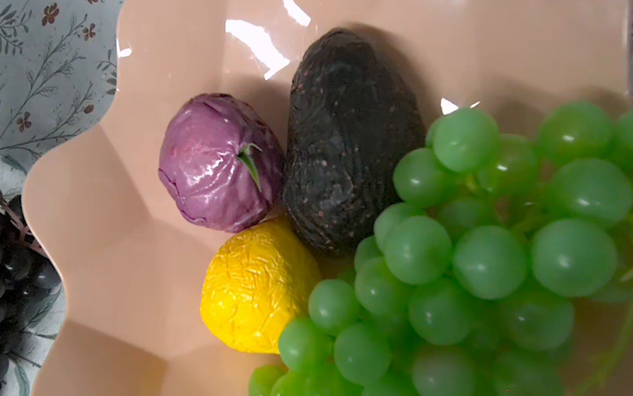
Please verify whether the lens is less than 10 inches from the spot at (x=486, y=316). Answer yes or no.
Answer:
yes
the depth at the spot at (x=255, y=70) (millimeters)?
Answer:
221 millimeters
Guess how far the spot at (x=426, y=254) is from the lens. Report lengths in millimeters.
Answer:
122 millimeters
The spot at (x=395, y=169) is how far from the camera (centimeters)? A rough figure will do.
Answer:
15 centimeters
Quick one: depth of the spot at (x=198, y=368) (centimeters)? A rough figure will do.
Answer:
19 centimeters
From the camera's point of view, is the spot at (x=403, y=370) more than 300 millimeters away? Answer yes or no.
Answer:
no
